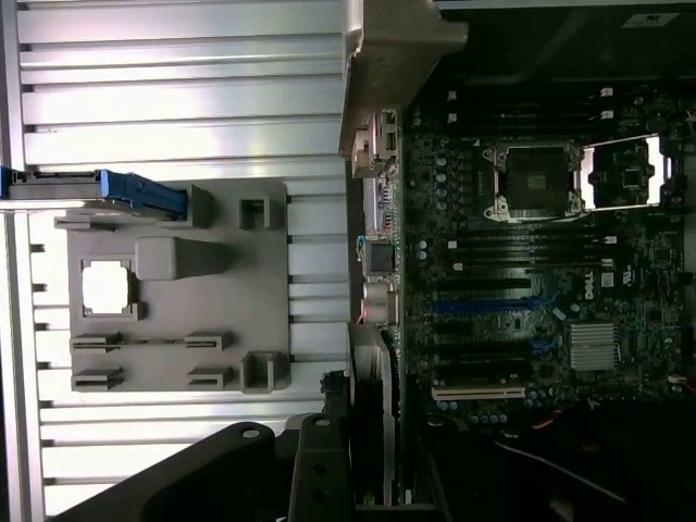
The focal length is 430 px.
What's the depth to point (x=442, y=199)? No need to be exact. Looks like 40 centimetres.
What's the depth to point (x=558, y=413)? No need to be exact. Looks like 37 centimetres.
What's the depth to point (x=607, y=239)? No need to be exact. Looks like 39 centimetres.
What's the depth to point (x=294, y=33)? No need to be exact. Looks like 42 centimetres.
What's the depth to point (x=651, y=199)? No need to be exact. Looks like 36 centimetres.
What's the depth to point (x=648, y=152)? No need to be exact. Looks like 36 centimetres.
